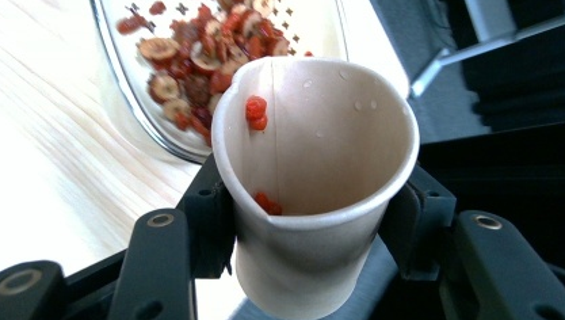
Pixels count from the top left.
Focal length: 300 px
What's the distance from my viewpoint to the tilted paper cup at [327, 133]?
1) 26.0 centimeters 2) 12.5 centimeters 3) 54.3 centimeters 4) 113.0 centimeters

2

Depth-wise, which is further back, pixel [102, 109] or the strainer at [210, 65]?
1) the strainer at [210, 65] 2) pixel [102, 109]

2

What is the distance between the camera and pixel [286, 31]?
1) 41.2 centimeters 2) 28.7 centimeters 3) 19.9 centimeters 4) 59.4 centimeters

3

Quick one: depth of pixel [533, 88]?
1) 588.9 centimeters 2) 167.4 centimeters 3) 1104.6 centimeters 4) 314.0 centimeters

2

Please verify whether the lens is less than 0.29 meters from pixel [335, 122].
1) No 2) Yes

2

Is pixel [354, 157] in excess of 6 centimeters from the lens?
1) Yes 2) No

1

